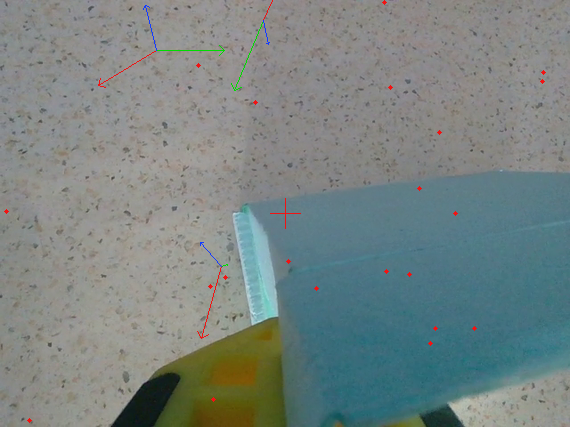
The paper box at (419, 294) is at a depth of 0.078 m.
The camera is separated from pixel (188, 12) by 0.228 m.
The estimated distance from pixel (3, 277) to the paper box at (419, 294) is 0.203 m.
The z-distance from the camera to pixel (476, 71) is 0.260 m.
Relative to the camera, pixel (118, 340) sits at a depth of 0.180 m.
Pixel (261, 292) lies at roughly 0.195 m from the camera.
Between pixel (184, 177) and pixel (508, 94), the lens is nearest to pixel (184, 177).
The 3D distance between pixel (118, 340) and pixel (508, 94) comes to 0.312 m.
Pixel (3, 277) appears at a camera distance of 0.177 m.
